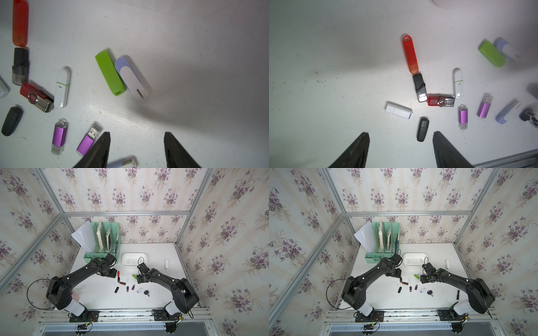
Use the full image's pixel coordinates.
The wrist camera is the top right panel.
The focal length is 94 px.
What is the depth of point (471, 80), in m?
0.192
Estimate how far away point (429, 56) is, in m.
0.176
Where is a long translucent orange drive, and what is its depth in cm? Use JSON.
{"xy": [409, 53], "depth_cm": 16.6}
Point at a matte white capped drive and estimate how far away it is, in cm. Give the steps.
Position in the image: (398, 110)
Edge pixels: (386, 107), (412, 115)
Span in the image = sqrt((412 - 386)^2 + (115 - 107)^2) = 27 px
True span ≈ 5.5 cm
Depth = focal length * true span / span in the image = 94 * 5.5 / 27 = 19.1 cm
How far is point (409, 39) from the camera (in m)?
0.162
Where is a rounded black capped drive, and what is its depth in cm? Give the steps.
Position in the image: (423, 129)
Edge pixels: (420, 141), (425, 117)
Span in the image = sqrt((425 - 420)^2 + (141 - 117)^2) = 25 px
True span ≈ 5.4 cm
Depth = focal length * true span / span in the image = 94 * 5.4 / 25 = 20.3 cm
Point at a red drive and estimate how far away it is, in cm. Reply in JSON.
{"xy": [441, 101], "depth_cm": 18.8}
